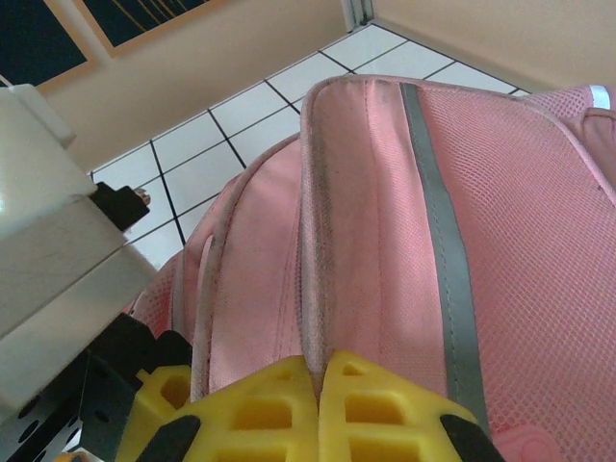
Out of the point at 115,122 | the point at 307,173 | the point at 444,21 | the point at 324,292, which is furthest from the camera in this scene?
the point at 115,122

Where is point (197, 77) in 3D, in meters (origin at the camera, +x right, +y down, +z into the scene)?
(-0.180, -0.258, 0.619)

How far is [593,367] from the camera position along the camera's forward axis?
145mm

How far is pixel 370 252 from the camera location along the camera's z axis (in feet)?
0.479

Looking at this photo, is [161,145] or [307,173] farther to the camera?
[161,145]

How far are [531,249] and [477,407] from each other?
3.17 inches

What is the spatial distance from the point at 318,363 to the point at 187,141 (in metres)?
0.521

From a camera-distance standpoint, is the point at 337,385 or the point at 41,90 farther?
the point at 41,90

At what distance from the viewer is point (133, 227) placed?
45.5 centimetres

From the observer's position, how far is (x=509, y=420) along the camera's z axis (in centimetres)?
13.5

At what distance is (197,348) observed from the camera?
4.96 inches

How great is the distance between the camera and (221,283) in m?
0.140

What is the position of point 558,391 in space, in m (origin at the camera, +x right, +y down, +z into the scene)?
(0.094, 0.058, 0.140)

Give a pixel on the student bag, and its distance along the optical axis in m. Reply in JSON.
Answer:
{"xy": [385, 220], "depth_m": 0.159}

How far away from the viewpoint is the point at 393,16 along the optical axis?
0.602m

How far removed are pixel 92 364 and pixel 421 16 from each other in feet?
1.975

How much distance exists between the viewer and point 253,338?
128 mm

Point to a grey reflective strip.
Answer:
(443, 241)

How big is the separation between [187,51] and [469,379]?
62.2 cm
